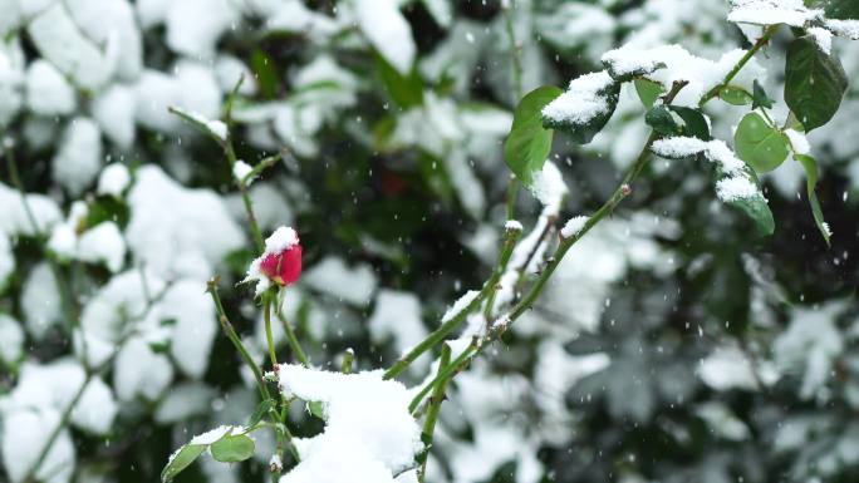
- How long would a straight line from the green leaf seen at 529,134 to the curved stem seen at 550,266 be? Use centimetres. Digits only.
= 7.3
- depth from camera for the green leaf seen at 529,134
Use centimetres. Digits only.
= 70.5
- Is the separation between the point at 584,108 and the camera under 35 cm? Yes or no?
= No
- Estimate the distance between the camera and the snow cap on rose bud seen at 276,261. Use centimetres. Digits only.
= 65.9
